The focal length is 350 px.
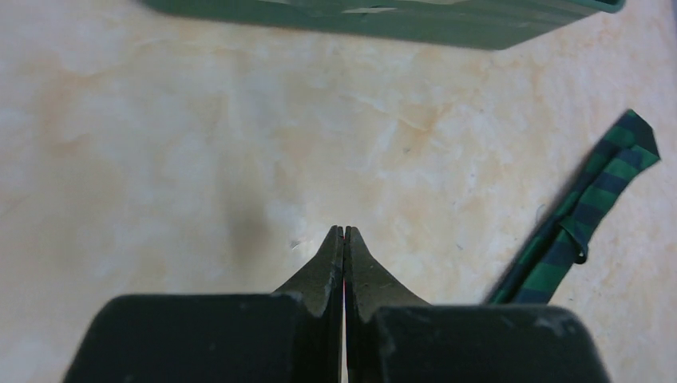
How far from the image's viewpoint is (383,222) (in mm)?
221

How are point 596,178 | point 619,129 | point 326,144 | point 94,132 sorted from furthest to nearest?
1. point 619,129
2. point 596,178
3. point 326,144
4. point 94,132

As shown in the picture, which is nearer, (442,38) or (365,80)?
(365,80)

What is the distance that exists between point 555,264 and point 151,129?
30.9cm

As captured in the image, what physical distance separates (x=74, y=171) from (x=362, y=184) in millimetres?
144

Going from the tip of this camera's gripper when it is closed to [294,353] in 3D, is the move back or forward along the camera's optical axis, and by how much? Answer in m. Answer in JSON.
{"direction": "back", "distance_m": 0.117}

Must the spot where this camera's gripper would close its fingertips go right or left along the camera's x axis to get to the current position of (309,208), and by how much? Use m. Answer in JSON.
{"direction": "left", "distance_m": 0.020}

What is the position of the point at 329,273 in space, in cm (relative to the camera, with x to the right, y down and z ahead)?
(-0.4, 2.2, 9.5)

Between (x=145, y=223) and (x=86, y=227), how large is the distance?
0.022 metres

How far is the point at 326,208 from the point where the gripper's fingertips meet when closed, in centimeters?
5.5

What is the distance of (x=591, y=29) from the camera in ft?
1.236

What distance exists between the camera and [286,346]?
31mm

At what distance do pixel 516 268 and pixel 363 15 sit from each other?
0.221m

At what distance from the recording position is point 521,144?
0.298 m

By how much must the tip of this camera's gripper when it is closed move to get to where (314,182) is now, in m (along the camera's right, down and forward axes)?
(-0.017, -0.025, 0.050)

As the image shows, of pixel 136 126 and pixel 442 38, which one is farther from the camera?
pixel 442 38

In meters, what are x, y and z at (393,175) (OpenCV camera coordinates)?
(0.033, -0.010, 0.228)

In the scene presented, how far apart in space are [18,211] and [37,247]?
16mm

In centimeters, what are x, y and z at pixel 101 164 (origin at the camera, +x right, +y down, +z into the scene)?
(-10.6, -1.2, 14.9)

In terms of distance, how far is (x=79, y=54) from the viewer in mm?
148

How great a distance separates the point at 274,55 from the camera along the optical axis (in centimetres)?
19.2

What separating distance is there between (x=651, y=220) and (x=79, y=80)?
1.852 feet

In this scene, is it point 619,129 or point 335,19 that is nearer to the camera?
point 335,19

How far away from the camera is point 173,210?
162mm

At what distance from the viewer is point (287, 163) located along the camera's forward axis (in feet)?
0.629

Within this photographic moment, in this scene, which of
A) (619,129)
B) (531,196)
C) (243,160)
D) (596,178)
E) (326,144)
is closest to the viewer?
(243,160)

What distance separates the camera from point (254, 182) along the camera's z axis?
0.182 m
